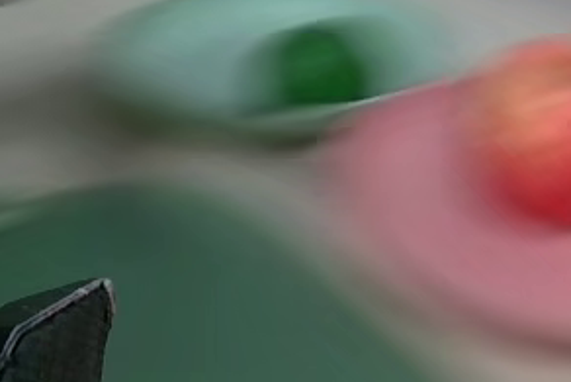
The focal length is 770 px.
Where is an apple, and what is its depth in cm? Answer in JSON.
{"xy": [566, 110], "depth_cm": 31.3}
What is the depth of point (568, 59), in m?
0.331
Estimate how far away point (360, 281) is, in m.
0.300
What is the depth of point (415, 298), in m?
0.293
